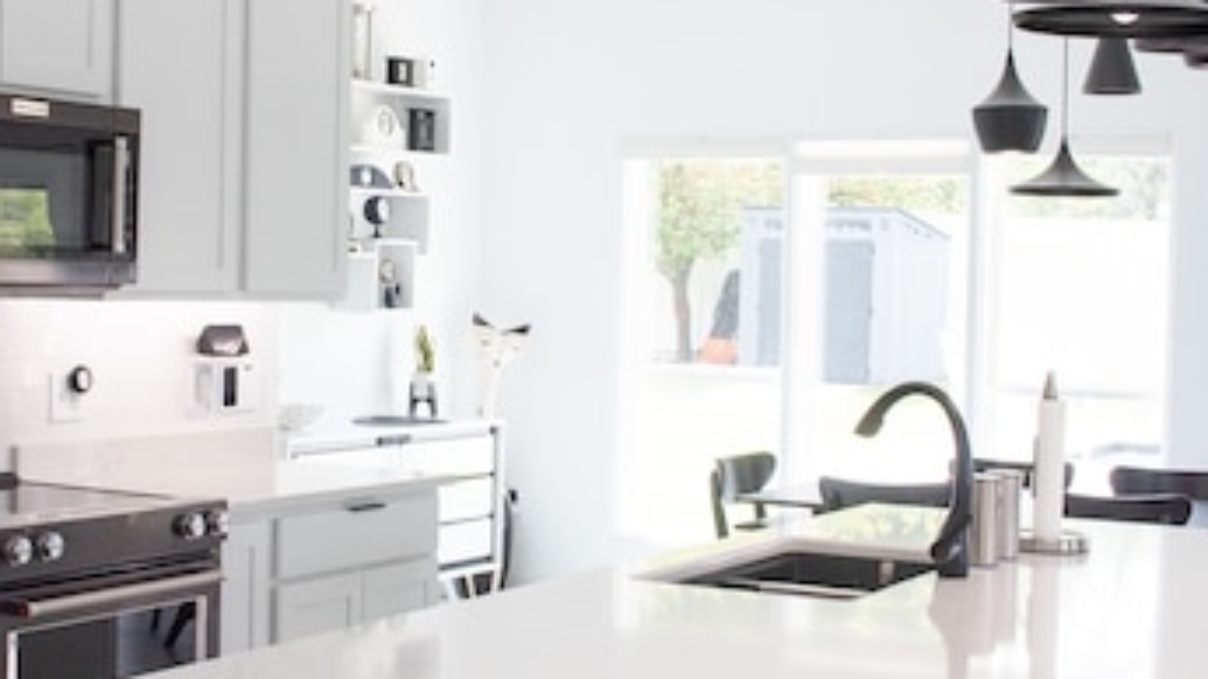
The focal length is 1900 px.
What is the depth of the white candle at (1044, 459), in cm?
373.0
